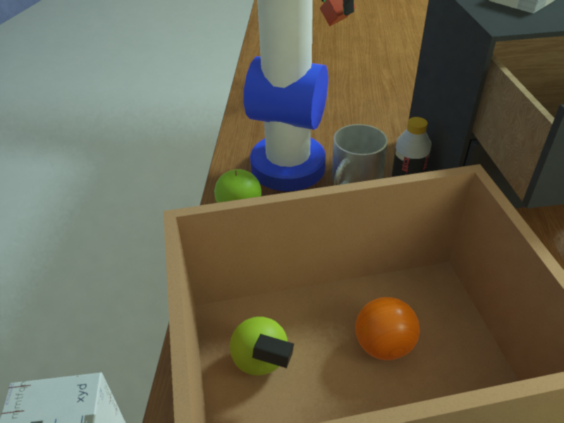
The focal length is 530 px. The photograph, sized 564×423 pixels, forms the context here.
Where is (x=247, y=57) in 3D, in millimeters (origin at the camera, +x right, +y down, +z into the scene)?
(-84, -372, 1272)

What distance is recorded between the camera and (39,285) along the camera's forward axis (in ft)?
6.449

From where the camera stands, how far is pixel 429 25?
32.80 inches

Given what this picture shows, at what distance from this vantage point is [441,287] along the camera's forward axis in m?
0.739

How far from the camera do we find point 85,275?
6.559 feet

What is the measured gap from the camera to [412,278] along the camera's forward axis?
0.752 m

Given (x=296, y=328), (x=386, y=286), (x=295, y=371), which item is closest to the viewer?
(x=295, y=371)

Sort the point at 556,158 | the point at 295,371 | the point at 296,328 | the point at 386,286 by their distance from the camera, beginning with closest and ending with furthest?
the point at 556,158, the point at 295,371, the point at 296,328, the point at 386,286

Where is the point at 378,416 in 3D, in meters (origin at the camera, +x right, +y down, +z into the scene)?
(0.079, 0.167, 0.430)

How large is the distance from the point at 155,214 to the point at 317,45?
1200 millimetres

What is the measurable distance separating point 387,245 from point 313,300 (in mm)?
127

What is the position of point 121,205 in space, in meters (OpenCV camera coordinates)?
(-0.697, -0.026, 2.289)

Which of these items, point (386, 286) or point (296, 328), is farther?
point (386, 286)

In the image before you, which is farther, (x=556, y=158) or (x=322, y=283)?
(x=322, y=283)

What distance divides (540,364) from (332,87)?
0.748 m

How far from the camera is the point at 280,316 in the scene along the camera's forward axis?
2.320 feet

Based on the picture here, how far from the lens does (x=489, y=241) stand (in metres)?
0.650

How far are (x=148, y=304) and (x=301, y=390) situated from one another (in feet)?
4.473

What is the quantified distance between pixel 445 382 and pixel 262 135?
57.9 cm

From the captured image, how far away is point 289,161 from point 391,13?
2.549ft

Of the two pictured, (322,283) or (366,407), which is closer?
(366,407)

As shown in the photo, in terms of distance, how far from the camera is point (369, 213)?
672mm

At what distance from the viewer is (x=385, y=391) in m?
0.625
